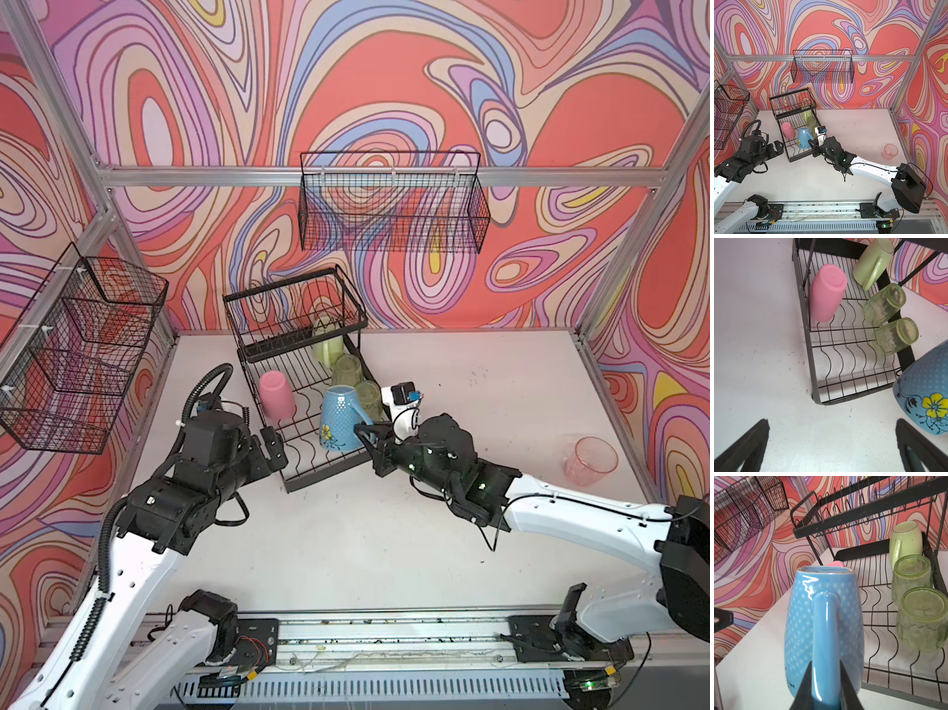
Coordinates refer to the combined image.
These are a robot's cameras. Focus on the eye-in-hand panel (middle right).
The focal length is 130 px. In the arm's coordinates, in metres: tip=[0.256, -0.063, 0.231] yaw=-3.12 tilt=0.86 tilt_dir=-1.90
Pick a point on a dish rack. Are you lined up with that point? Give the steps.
Dish rack: at (808, 339)
Where the gripper would land if lowered vertically: (793, 409)
Error right in the picture ≈ 0.011 m
Error up in the picture ≈ 0.132 m
Picture right, in the arm's axes = (cos(yaw), sin(yaw)) = (cos(-3.12), sin(-3.12)) = (-1.000, -0.022)
Picture up, in the arm's axes = (-sin(yaw), cos(yaw)) = (0.022, -1.000)
Move = error right × picture right + error up × picture up = 0.011 × (-1.000, -0.022) + 0.132 × (0.022, -1.000) = (-0.008, -0.132) m
Target = tip + move = (0.256, -0.063) + (-0.008, -0.132) = (0.248, -0.195) m
Length of the move = √((-0.008)² + (-0.132)²) = 0.132 m
Lined up (within 0.02 m)? 0.132 ≥ 0.02, so no
